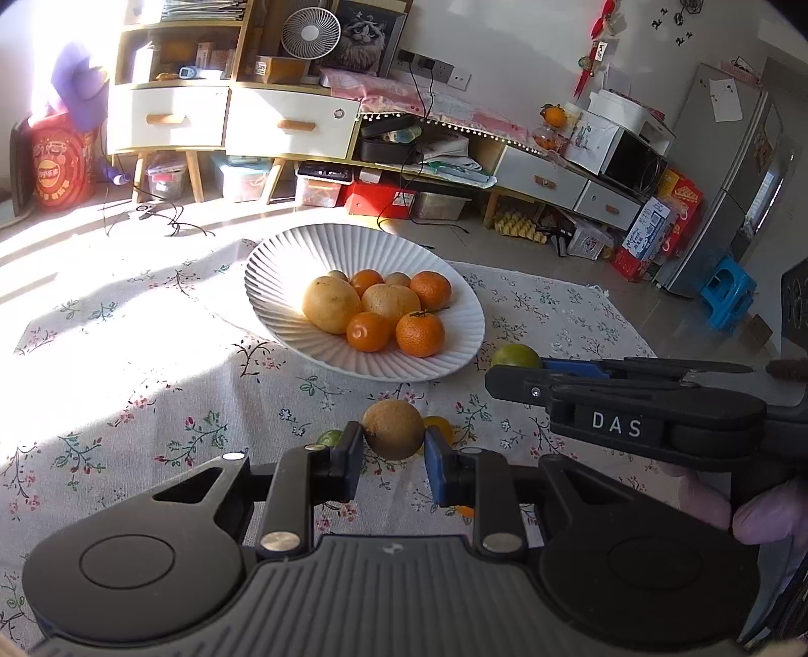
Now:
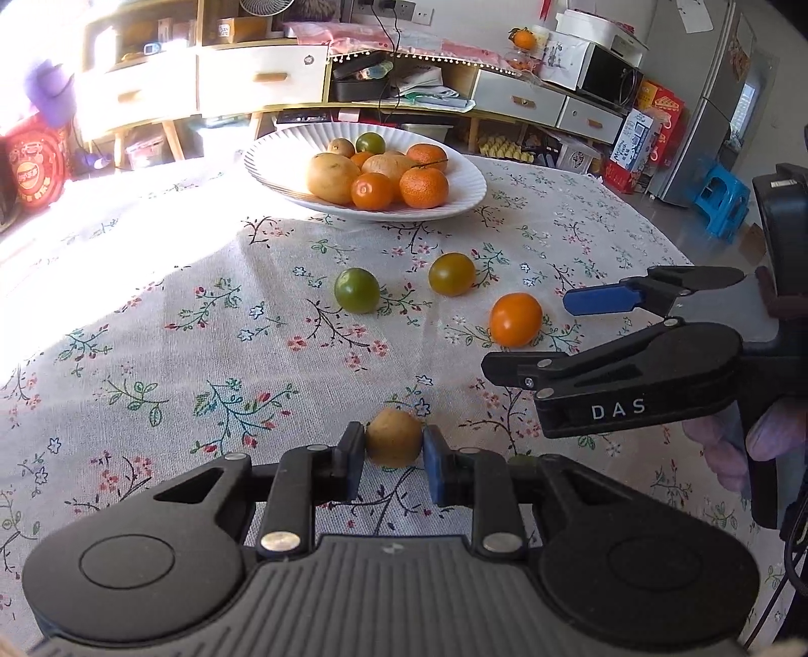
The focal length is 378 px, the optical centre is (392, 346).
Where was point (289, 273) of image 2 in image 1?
[275, 416]
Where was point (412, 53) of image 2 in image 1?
[442, 121]
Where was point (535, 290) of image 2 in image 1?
[510, 453]
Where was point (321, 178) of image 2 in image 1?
[320, 308]
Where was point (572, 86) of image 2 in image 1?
[595, 170]
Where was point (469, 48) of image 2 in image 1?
[500, 121]
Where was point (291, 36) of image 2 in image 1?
[325, 85]
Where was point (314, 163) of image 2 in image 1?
[314, 289]
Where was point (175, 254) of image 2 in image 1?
[169, 370]
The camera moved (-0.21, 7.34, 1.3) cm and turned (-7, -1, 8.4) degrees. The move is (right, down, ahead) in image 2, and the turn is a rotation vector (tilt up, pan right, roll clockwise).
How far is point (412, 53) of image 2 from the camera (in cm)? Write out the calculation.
Same point in image 1: (442, 121)
Lens distortion: too large to triangulate
Depth by eye ≈ 92.3 cm
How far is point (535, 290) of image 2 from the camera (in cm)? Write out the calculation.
Same point in image 1: (510, 453)
Lens distortion: too large to triangulate
Depth by eye ≈ 25.9 cm
